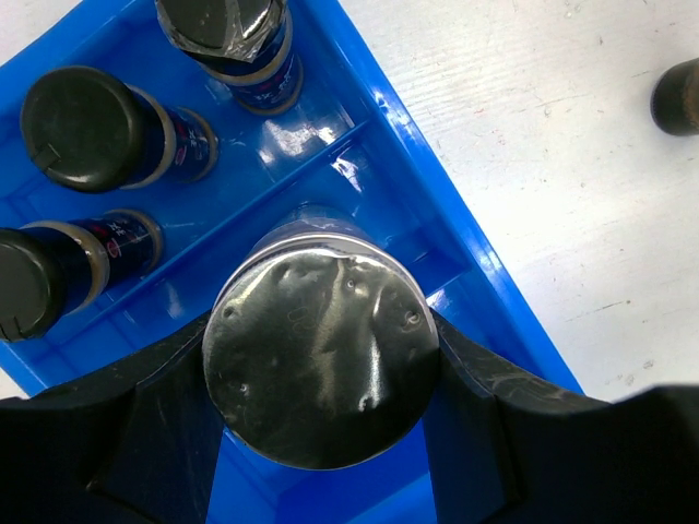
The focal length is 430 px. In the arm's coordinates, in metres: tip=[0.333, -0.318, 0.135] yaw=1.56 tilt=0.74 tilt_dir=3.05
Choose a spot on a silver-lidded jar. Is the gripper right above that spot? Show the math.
Silver-lidded jar: pixel (321, 344)
Spot straight below the gripper: (326, 314)
Gap right in the image: about -0.002 m
Gap up in the image: about 0.004 m
Image right, in the arm's axes = (cos(yaw), sin(yaw)) = (cos(1.56), sin(1.56)) = (0.011, 1.000)
Image up, in the arm's axes = (-sin(yaw), cos(yaw)) = (-1.000, 0.011)
Move = gap right * image right + gap up * image up = -0.002 * (0.011, 1.000) + 0.004 * (-1.000, 0.011) = (-0.004, -0.002) m
Target = tip + move = (0.333, -0.318) + (-0.004, -0.002) = (0.329, -0.320) m
Distance to move = sqrt((-0.004)^2 + (-0.002)^2) = 0.004 m
Lined up (within 0.02 m)? 0.004 < 0.02, so yes
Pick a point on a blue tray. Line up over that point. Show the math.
Blue tray: pixel (347, 152)
Spot straight below the gripper: (326, 314)
Gap right in the image: about 0.016 m
Gap up in the image: about 0.066 m
Image right, in the arm's axes = (cos(yaw), sin(yaw)) = (cos(1.56), sin(1.56)) = (0.011, 1.000)
Image up, in the arm's axes = (-sin(yaw), cos(yaw)) = (-1.000, 0.011)
Move = gap right * image right + gap up * image up = 0.016 * (0.011, 1.000) + 0.066 * (-1.000, 0.011) = (-0.066, 0.017) m
Target = tip + move = (0.333, -0.318) + (-0.066, 0.017) = (0.267, -0.301) m
Distance to move = sqrt((-0.066)^2 + 0.017^2) = 0.068 m
Lined up before moving (within 0.02 m)? 0.068 >= 0.02, so no
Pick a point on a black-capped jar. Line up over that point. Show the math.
Black-capped jar: pixel (98, 133)
Spot straight below the gripper: (326, 314)
Gap right in the image: about -0.074 m
Gap up in the image: about 0.061 m
Image right, in the arm's axes = (cos(yaw), sin(yaw)) = (cos(1.56), sin(1.56)) = (0.011, 1.000)
Image up, in the arm's axes = (-sin(yaw), cos(yaw)) = (-1.000, 0.011)
Move = gap right * image right + gap up * image up = -0.074 * (0.011, 1.000) + 0.061 * (-1.000, 0.011) = (-0.062, -0.073) m
Target = tip + move = (0.333, -0.318) + (-0.062, -0.073) = (0.271, -0.391) m
Distance to move = sqrt((-0.062)^2 + (-0.073)^2) = 0.096 m
Lined up before moving (within 0.02 m)? 0.096 >= 0.02, so no
